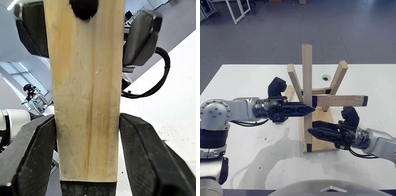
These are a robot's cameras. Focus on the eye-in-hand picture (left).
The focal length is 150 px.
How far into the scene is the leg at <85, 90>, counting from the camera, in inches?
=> It's roughly 3.5 inches from the lens.
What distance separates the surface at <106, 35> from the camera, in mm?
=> Around 82 millimetres.
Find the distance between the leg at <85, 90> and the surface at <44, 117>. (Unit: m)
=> ~0.031 metres
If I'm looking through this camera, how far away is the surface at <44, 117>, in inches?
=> Estimated at 3.6 inches.
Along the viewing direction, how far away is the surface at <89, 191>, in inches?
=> Its depth is about 4.1 inches.
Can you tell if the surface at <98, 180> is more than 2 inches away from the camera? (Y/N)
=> Y.
